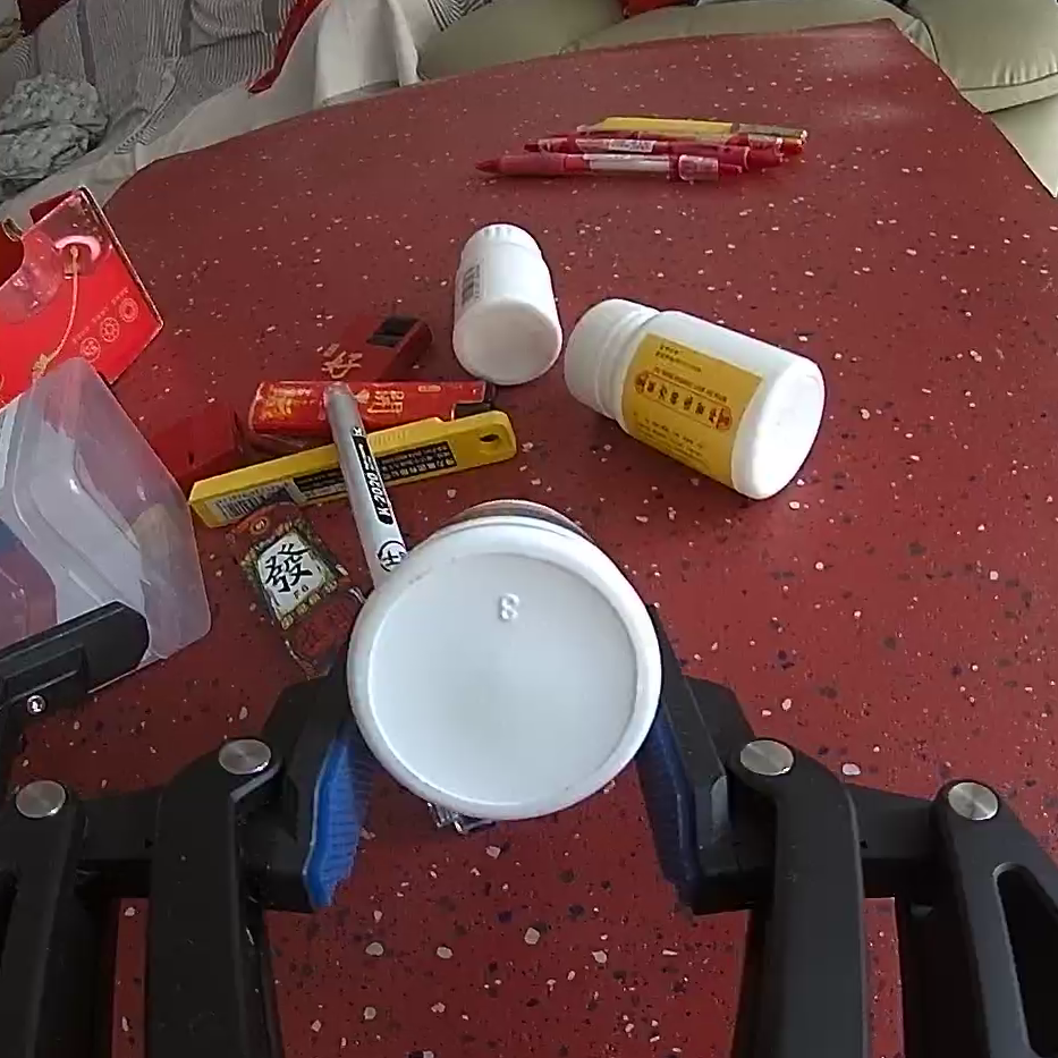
**If the red lighter were nudged toward the picture's centre line, which way would it travel, right or left?**
right

**At a constant speed, which of the small red packet at (291, 583) or the white pill bottle at (507, 674) would the camera reach sooner if heading straight for it?**
the white pill bottle

**The red lighter sits toward which compass direction, east or west, if this photo was taken with the camera level and looking south?**
east

**In OpenGL-style texture coordinates with v = 0 at the bottom of the image, which has the smaller v, the small red packet at (291, 583) or the red lighter?**
the small red packet

**With x set to the small red packet at (291, 583)'s center column, would img[:, :x] contain the yellow-labelled bottle at (700, 396)'s center?**
no

**From the camera's viewpoint, on which side of the yellow-labelled bottle at (700, 396) is the smaller white bottle at (504, 305) not located: right or left?**
right

